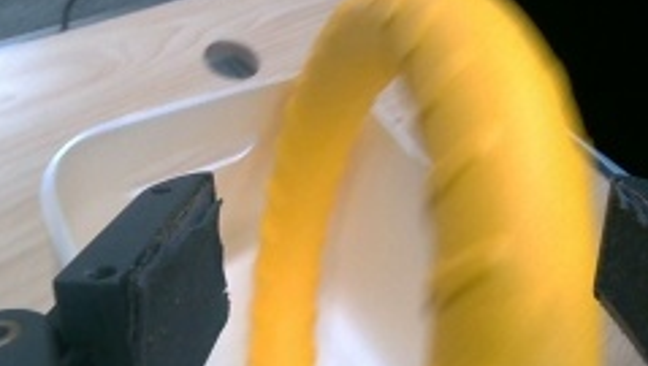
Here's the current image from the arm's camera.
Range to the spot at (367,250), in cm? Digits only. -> 39.3
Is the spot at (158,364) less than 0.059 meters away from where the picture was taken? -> no
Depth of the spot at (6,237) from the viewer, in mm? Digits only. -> 386
